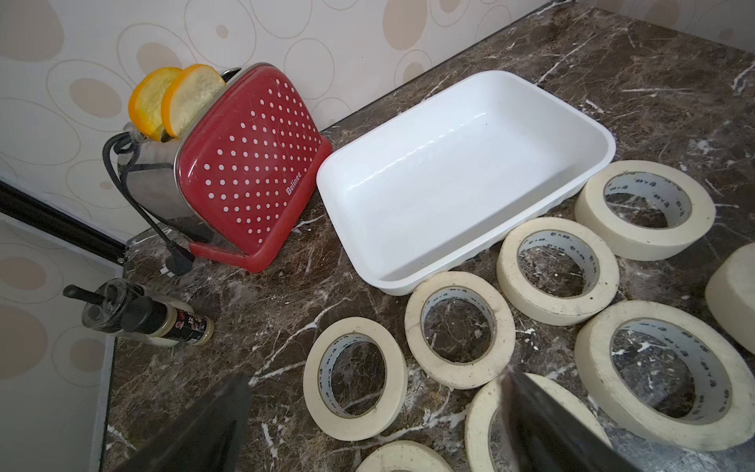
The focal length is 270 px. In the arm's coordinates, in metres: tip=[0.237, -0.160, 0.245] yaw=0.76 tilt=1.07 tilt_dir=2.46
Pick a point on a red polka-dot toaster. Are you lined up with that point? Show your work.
Red polka-dot toaster: at (253, 153)
Where the gripper would land if it went straight down: (425, 409)
Offset right in the image ≈ -0.191 m
Offset up in the image ≈ 0.277 m
Image right, in the arm's axes = (cos(yaw), sin(yaw)) = (cos(0.76), sin(0.76)) = (0.725, 0.689)
Image up, in the arm's axes = (-sin(yaw), cos(yaw)) = (-0.689, 0.725)
Move = offset right · image right + offset up · image up = -0.191 · (0.725, 0.689) + 0.277 · (-0.689, 0.725) = (-0.329, 0.069) m
New position = tip + move = (0.237, -0.160) + (-0.329, 0.069) = (-0.092, -0.091) m
Distance to move = √((-0.329)² + 0.069²) = 0.336 m
Lined up (within 0.02 m)? 0.336 ≥ 0.02, so no
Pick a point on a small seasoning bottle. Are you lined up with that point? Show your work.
Small seasoning bottle: at (153, 318)
Where the gripper would land if it went straight down: (425, 409)
Offset right in the image ≈ -0.310 m
Offset up in the image ≈ 0.089 m
Image right, in the arm's axes = (cos(yaw), sin(yaw)) = (cos(0.76), sin(0.76)) = (0.725, 0.689)
Image up, in the arm's axes = (-sin(yaw), cos(yaw)) = (-0.689, 0.725)
Move = offset right · image right + offset up · image up = -0.310 · (0.725, 0.689) + 0.089 · (-0.689, 0.725) = (-0.286, -0.149) m
New position = tip + move = (0.237, -0.160) + (-0.286, -0.149) = (-0.049, -0.309) m
Distance to move = √((-0.286)² + (-0.149)²) = 0.322 m
Lined up (within 0.02 m)? 0.322 ≥ 0.02, so no
